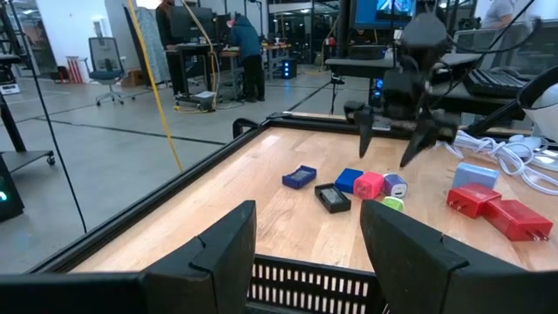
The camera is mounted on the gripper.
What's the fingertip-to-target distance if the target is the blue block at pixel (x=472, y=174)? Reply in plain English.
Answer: The Euclidean distance from the gripper fingertips to the blue block at pixel (x=472, y=174) is 17.0 inches.
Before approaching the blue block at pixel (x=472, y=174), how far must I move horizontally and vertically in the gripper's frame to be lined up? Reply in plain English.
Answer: To center the blue block at pixel (x=472, y=174) on the tool axis, the gripper moves 11.2 inches to the right and 4.4 inches down.
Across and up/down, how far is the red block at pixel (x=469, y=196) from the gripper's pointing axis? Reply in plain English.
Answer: In the gripper's frame, pointing the fingers straight at the red block at pixel (x=469, y=196) calls for a shift of 10.3 inches to the right and 5.2 inches down.
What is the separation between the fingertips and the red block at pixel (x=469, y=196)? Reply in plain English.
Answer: From the fingertips, the distance to the red block at pixel (x=469, y=196) comes to 15.6 inches.
